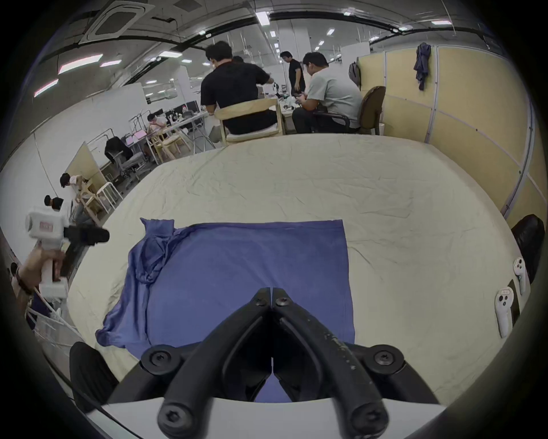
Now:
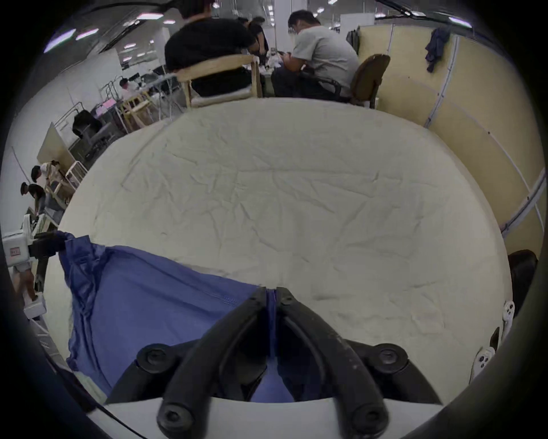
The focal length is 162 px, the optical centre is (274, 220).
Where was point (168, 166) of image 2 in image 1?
[229, 180]
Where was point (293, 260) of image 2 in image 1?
[332, 223]
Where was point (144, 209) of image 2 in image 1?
[215, 205]
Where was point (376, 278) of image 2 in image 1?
[386, 231]
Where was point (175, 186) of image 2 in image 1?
[240, 191]
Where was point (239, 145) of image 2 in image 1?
[283, 166]
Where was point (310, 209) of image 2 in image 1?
[337, 198]
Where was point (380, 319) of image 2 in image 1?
[395, 254]
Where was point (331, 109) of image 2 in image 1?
[344, 139]
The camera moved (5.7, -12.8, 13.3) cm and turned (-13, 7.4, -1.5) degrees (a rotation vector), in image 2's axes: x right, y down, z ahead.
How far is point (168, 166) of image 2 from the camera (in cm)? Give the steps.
Match in image 1: (229, 180)
Lens distortion: too large to triangulate
Depth ≈ 36.2 cm
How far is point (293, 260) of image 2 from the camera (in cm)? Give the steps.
Match in image 1: (332, 223)
Lens distortion: small
With the camera's turn undone = (332, 223) rotated by (13, -7.4, 1.5) degrees = (311, 188)
Parallax in y = 188 - 260 = -72 px
Pixels from centre = 188 - 220 = -32 px
Depth = (focal length · move down - pixels from centre · move ahead) / parallax = (162 · (-12.8) - (-32) · 13.3) / (-72) = (-2073.6 - (-425.6)) / (-72) = -1648 / (-72) = 22.9 cm
